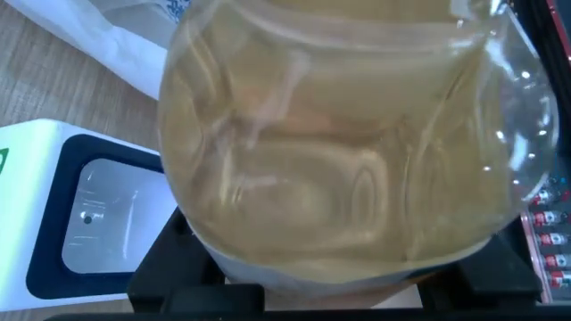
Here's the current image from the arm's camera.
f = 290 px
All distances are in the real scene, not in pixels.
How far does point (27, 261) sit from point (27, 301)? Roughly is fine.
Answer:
1 inch.
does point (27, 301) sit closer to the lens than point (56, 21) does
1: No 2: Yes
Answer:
2
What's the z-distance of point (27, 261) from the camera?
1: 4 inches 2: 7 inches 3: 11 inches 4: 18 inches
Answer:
2
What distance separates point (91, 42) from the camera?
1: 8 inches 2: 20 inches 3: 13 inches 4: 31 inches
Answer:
1
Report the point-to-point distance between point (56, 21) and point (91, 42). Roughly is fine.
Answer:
1 inch.
